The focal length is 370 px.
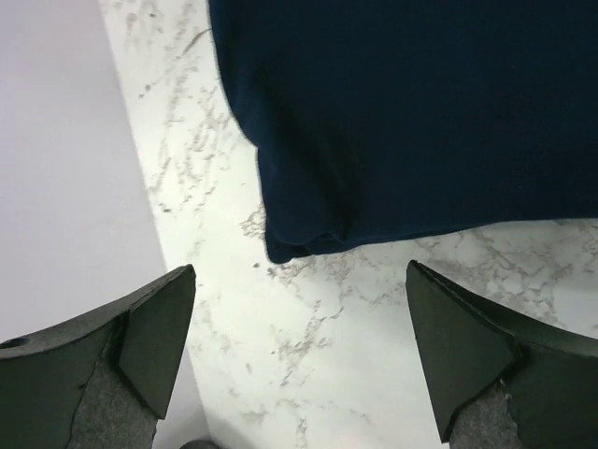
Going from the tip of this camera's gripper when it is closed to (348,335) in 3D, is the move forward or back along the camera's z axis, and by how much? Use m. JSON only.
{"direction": "forward", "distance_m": 0.086}

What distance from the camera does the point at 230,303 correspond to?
1.173ft

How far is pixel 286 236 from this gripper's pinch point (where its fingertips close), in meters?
0.02

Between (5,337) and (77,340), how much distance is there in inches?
16.05

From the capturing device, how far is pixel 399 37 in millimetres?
129

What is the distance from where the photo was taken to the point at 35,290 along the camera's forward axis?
391mm

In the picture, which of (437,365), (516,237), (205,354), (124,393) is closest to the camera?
(124,393)

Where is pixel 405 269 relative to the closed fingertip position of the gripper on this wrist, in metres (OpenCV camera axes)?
(0.053, 0.004, 0.039)

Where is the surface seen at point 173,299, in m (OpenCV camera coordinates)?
(-0.044, 0.025, 0.122)

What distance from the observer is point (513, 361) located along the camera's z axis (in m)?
0.07

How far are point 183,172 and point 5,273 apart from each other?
21.5 cm

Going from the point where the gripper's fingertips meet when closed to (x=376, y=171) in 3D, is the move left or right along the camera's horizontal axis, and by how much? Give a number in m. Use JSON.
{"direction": "right", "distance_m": 0.031}

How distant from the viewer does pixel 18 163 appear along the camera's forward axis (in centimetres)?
38.3

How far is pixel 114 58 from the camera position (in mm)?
438

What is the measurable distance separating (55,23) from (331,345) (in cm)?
45.6

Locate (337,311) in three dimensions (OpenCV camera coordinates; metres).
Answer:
(0.022, 0.055, 0.237)

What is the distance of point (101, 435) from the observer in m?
0.08

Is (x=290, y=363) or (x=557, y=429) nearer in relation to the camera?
(x=557, y=429)

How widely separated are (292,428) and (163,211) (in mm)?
276

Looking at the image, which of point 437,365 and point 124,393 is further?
point 437,365

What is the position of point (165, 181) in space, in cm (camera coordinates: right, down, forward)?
(-15.4, -4.9, 40.7)

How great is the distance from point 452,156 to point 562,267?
2.33 inches

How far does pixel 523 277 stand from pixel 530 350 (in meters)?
0.09

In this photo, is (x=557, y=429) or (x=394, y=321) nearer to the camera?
(x=557, y=429)

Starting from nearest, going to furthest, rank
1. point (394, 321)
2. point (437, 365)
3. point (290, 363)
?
point (437, 365) → point (394, 321) → point (290, 363)

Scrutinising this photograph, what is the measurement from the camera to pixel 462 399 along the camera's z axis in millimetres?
98

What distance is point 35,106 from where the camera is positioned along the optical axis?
0.39 meters
